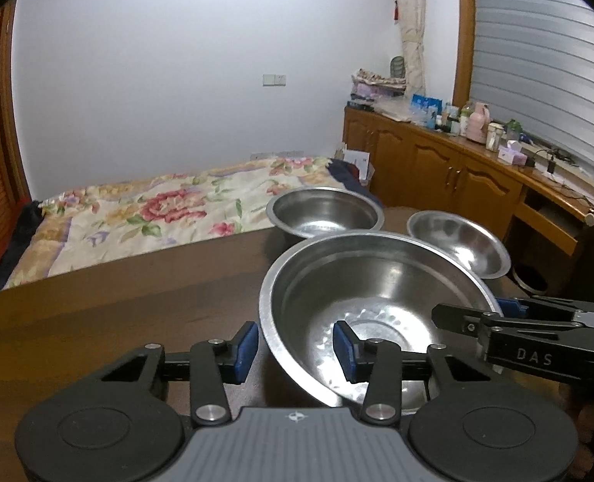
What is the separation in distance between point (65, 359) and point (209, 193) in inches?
38.37

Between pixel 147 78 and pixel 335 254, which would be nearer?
pixel 335 254

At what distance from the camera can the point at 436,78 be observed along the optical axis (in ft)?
5.274

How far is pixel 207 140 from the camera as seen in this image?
185.3cm

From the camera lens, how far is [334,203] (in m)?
0.353

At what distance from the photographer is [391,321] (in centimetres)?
21.9

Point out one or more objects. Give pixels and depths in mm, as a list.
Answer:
- dark wooden table (122, 303): 236 mm
- large steel bowl (373, 287): 236 mm
- smaller steel bowl (457, 245): 327 mm
- deep steel bowl (326, 216): 356 mm
- flowered cover (160, 210): 955 mm

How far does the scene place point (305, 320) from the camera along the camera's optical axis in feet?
0.688

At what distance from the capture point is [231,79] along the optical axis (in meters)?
1.689

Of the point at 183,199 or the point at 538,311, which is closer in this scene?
the point at 538,311

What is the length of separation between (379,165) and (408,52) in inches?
35.57

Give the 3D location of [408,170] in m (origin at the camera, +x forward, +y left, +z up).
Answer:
(1.595, -0.659, 0.428)

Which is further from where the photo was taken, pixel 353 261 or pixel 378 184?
pixel 378 184

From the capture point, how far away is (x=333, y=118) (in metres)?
2.105

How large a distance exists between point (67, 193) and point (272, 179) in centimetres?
94.5

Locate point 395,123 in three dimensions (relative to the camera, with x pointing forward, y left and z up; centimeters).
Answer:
(159.9, -60.0, 73.3)

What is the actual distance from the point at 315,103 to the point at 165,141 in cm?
112.0

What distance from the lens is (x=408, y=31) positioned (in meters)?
1.532
